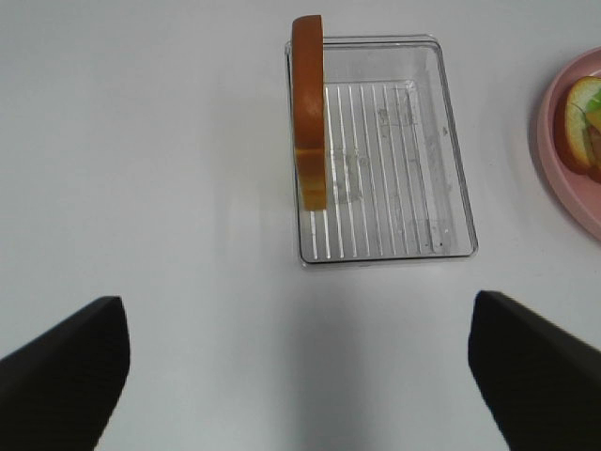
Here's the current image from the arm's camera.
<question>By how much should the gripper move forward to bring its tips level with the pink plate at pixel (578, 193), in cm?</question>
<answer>Still 28.1 cm.</answer>
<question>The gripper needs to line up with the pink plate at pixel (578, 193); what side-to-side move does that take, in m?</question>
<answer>0.249 m to the right, roughly.</answer>
